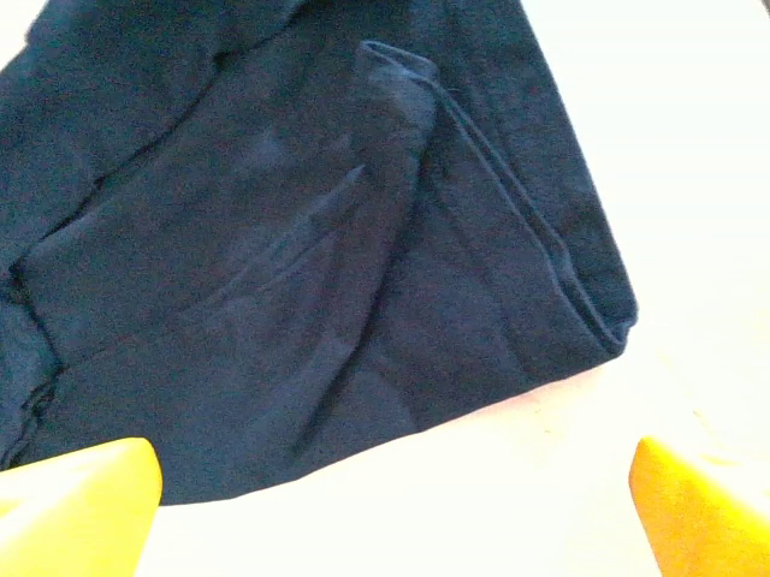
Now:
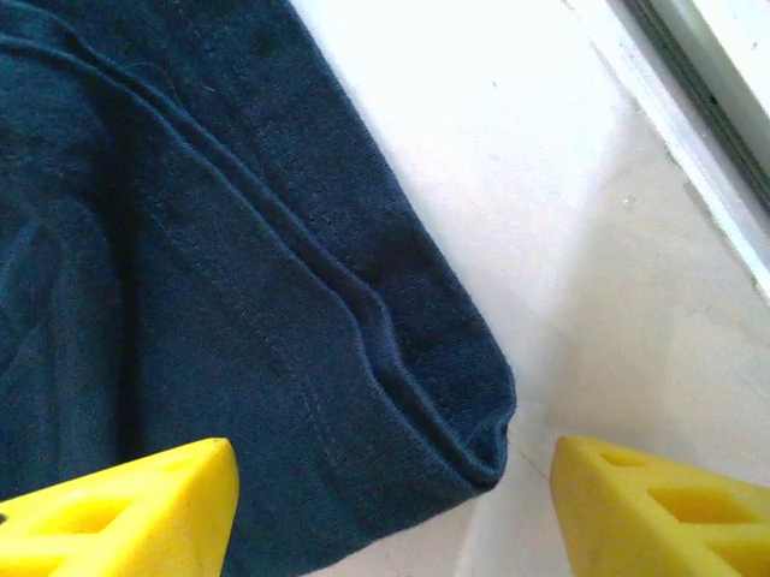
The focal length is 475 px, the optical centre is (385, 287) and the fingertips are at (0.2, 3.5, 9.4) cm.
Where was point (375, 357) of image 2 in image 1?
[559, 272]
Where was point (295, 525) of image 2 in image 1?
[480, 371]
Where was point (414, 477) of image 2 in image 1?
[570, 340]
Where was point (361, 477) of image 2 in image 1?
[534, 341]
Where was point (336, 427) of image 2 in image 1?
[523, 311]
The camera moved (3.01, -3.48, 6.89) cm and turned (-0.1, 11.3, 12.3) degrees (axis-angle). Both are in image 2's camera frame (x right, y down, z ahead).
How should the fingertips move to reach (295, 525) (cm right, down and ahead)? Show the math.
Same point in image 1: (480, 371)
Lens distortion: small
With the camera's turn undone = (480, 371) rotated by (0.1, -11.3, -12.3) degrees = (401, 356)
Disparity in y = 356 - 525 = -169 px
Pixels from centre = 356 - 287 = 69 px
Depth = (focal length × move down - pixels from centre × move ahead) / disparity = (475 × (-3.48) - 69 × 6.89) / (-169) = (-1653 - 475.41) / (-169) = -2128.41 / (-169) = 12.6 cm
Right of the camera = (x - centre x) × depth / focal length = (295 - 385) × 12.6 / 475 = -2.4 cm
Down from the camera = (y - centre y) × depth / focal length = (525 - 287) × 12.6 / 475 = 6.3 cm
Offset = (right, down, depth) - fingertips = (-2.4, 6.3, 12.6) - (0.2, 3.5, 9.4) = (-2.6, 2.8, 3.2) cm
Is that point where the fingertips would close? no
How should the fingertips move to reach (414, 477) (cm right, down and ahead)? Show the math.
Same point in image 1: (570, 340)
Lens distortion: small
With the camera's turn undone = (570, 340) rotated by (0.1, -11.3, -12.3) degrees = (476, 308)
Disparity in y = 308 - 477 = -169 px
Pixels from centre = 308 - 287 = 21 px
Depth = (focal length × move down - pixels from centre × move ahead) / disparity = (475 × (-3.48) - 21 × 6.89) / (-169) = (-1653 - 144.69) / (-169) = -1797.69 / (-169) = 10.6 cm
Right of the camera = (x - centre x) × depth / focal length = (414 - 385) × 10.6 / 475 = 0.6 cm
Down from the camera = (y - centre y) × depth / focal length = (477 - 287) × 10.6 / 475 = 4.2 cm
Offset = (right, down, depth) - fingertips = (0.6, 4.2, 10.6) - (0.2, 3.5, 9.4) = (0.4, 0.7, 1.2) cm
Is that point where the fingertips would close? maybe
